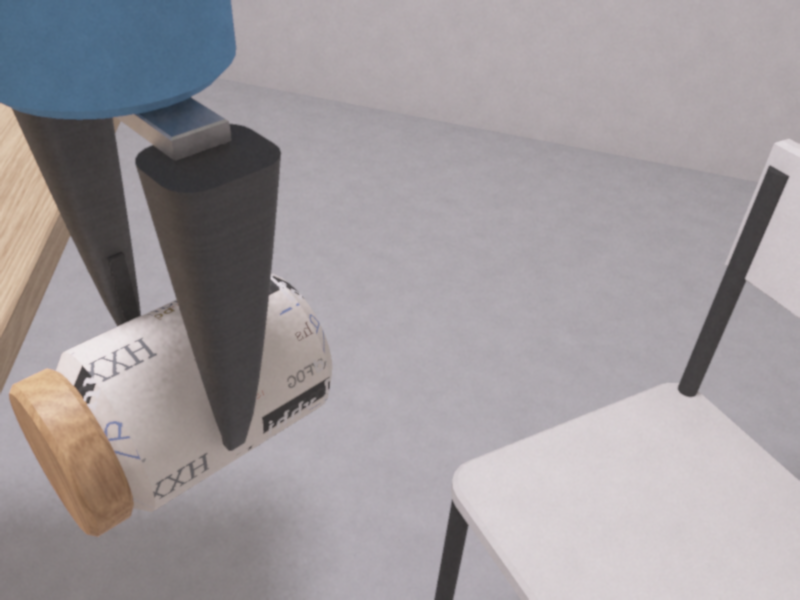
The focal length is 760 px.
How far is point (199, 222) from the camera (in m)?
0.17
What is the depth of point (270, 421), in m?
0.27
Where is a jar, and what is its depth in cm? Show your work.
Location: (156, 409)
Edge pixels: (134, 319), (223, 467)
Size in the image = sqrt((223 - 134)^2 + (467 - 319)^2) = 173 px
Real size: about 5.9 cm
Distance from the camera = focal length * real size / size in the image = 760 * 5.9 / 173 = 25.9 cm
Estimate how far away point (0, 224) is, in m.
0.53
